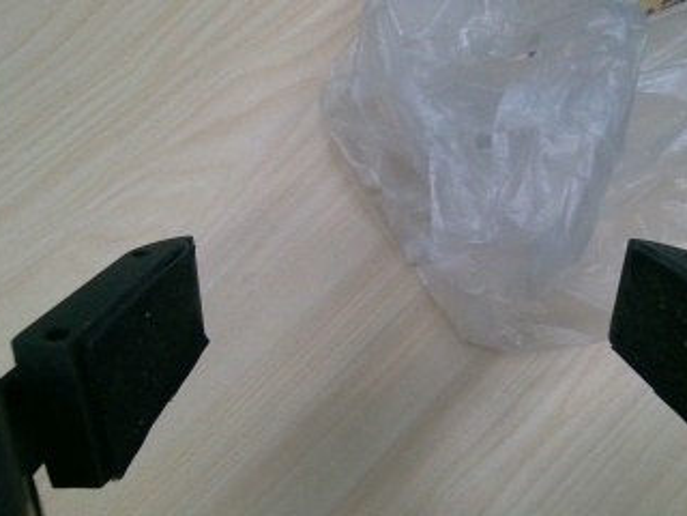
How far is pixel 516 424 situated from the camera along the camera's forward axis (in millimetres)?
168

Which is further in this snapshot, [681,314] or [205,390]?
[205,390]

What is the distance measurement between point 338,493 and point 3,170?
0.640 ft

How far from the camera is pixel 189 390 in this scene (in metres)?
0.180

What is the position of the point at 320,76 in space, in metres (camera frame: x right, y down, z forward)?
(-0.010, -0.082, 0.212)

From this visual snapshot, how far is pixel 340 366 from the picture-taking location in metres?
0.178

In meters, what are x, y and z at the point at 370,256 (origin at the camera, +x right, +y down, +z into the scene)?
(0.011, 0.000, 0.188)

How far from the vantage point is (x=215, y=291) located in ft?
0.623

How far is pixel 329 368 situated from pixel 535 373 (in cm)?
7.8

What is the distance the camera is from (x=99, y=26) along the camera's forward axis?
8.96 inches

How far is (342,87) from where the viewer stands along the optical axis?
210 mm

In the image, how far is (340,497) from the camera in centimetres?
16.6

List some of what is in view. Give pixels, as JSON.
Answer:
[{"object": "bag", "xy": [520, 160]}]

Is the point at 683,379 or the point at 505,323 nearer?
the point at 683,379

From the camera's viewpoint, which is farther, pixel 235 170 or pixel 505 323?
pixel 235 170

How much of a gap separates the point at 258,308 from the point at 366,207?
0.196ft

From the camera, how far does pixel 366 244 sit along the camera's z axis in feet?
0.623

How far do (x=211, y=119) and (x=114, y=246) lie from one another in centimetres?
6.8
